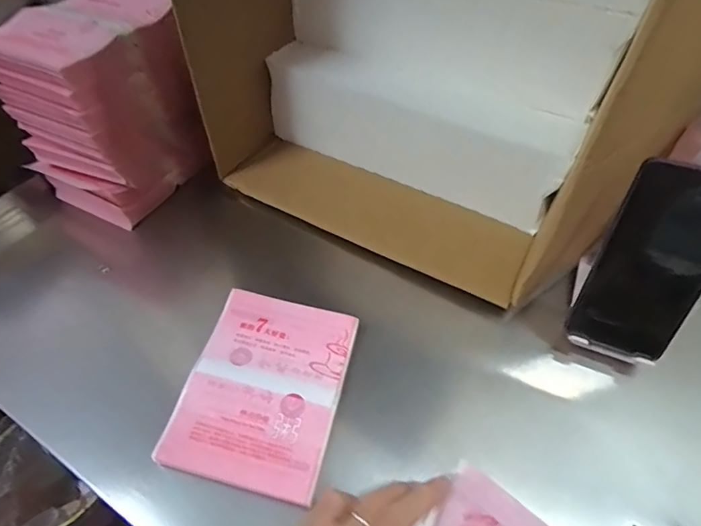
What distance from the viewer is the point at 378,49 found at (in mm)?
632

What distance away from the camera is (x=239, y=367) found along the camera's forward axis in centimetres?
39.2

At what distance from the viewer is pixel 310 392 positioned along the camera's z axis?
0.383 metres

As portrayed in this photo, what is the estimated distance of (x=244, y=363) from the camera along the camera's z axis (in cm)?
39.8

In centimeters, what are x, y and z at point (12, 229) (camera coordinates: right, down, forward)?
(-38.8, -3.8, 50.9)

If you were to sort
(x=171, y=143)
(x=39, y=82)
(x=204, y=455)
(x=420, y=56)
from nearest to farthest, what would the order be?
(x=204, y=455) < (x=39, y=82) < (x=171, y=143) < (x=420, y=56)

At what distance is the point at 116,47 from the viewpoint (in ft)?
1.339

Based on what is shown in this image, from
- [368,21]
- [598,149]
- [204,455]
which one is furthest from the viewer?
[368,21]

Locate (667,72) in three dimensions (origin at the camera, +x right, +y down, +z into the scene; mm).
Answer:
(197, -119, 300)

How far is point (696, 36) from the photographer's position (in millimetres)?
292

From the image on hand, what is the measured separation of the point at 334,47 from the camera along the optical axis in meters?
0.592

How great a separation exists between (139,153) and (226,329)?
0.224 m

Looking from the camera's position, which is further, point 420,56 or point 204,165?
point 420,56

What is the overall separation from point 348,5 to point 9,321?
0.689 m

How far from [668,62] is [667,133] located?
0.397 ft

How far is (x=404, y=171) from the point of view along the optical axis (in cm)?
77.8

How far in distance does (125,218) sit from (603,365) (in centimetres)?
50.0

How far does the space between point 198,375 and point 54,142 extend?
0.291 m

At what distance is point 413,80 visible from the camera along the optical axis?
0.696 meters

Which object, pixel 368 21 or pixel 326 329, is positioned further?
pixel 368 21

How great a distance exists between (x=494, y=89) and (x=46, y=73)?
1.967 ft

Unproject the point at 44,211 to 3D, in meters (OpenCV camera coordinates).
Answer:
(-0.370, -0.062, 0.538)
